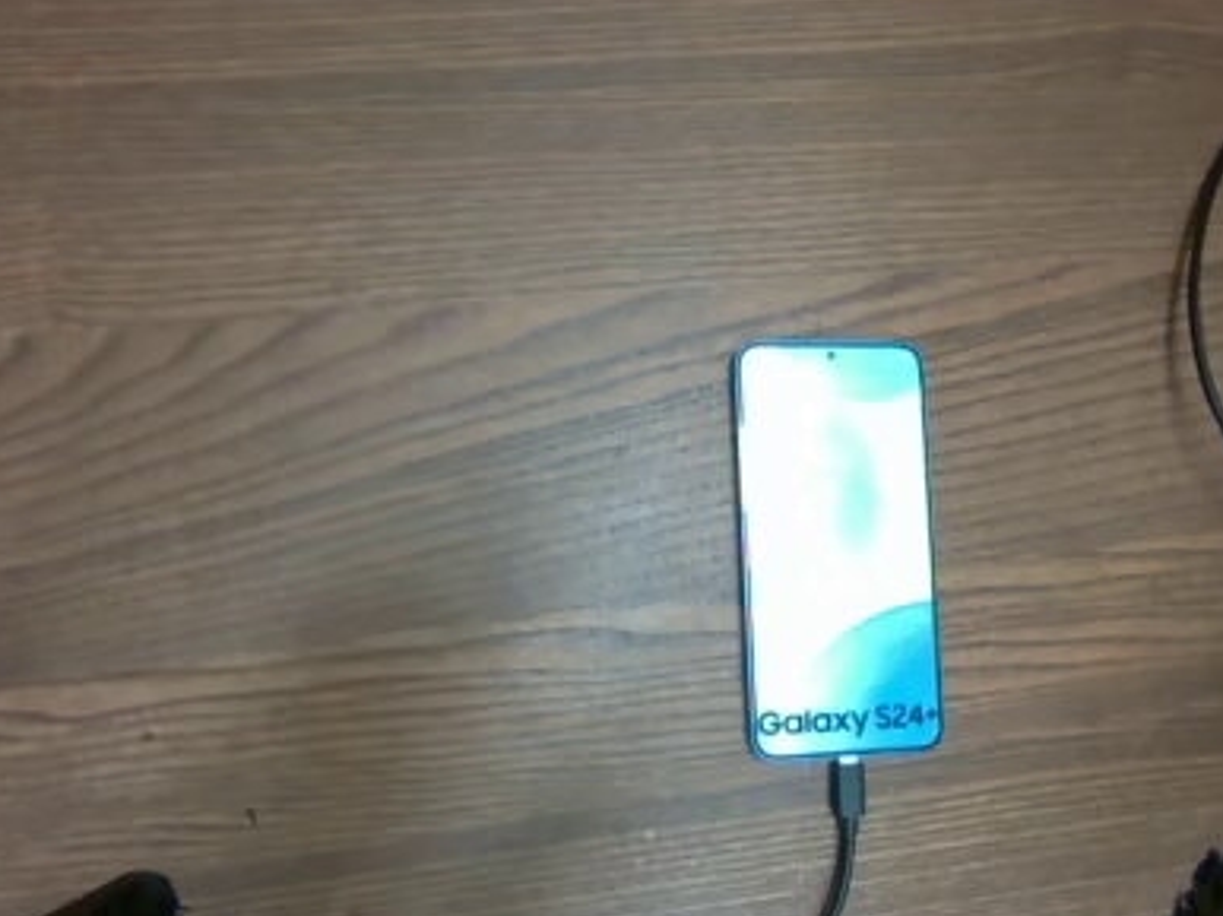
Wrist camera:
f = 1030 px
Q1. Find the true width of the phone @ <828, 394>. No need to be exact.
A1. 74 mm, roughly.

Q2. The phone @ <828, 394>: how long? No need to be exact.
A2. Somewhere around 158 mm.

